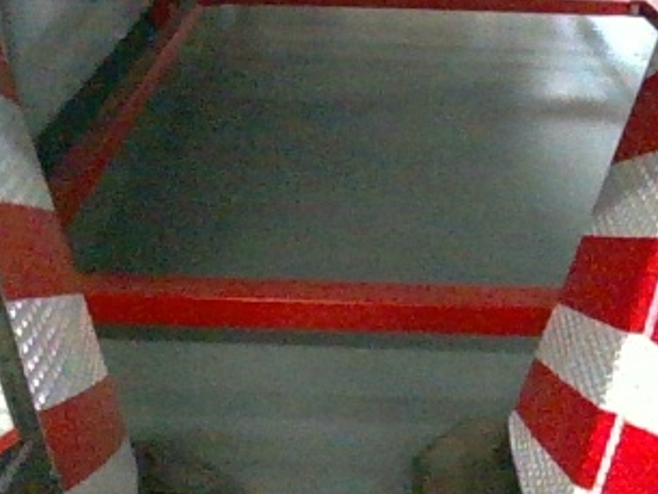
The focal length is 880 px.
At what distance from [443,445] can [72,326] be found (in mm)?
428

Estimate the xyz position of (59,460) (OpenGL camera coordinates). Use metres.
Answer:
(-0.156, -0.124, -0.505)

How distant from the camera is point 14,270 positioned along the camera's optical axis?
0.473 meters

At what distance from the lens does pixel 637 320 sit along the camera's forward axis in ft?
1.798

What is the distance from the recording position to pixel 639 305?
545mm

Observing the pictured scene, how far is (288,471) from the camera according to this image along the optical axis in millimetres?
848

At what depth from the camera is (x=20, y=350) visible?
46.7cm

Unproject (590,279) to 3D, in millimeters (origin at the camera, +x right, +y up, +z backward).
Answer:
(190, -24, -630)

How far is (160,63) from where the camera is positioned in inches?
61.94

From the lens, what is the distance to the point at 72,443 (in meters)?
0.529

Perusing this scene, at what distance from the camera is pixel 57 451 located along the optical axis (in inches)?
19.78

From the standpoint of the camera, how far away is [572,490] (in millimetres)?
606

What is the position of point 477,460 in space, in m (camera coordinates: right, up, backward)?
(0.144, -0.207, -0.832)
